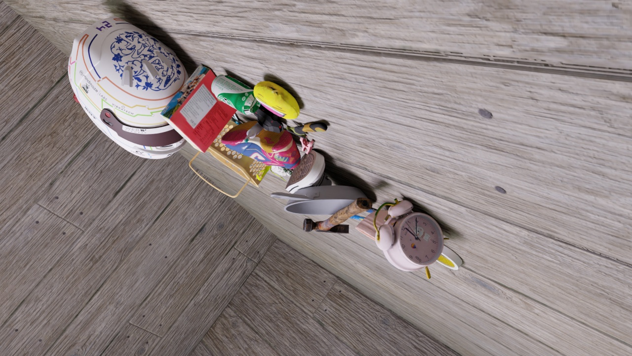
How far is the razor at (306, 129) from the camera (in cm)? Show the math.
Opposite edges: (288, 131), (327, 125)
True span across the line of sight ≈ 7.5 cm
Span in pixels = √((327 − 288)² + (131 − 125)²) = 39 px
Focal length ≈ 450 px
Distance = focal length × true span / span in pixels = 450 × 7.5 / 39 = 86.5 cm
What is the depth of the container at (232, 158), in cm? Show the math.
Opposite edges: (213, 140), (258, 186)
True span across the line of sight ≈ 16.9 cm
Span in pixels = √((258 − 213)² + (186 − 140)²) = 64 px
Distance = focal length × true span / span in pixels = 450 × 16.9 / 64 = 118.8 cm
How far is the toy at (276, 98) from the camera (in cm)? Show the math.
Opposite edges: (255, 85), (299, 114)
True span across the line of sight ≈ 9.5 cm
Span in pixels = √((299 − 255)² + (114 − 85)²) = 53 px
Distance = focal length × true span / span in pixels = 450 × 9.5 / 53 = 80.7 cm
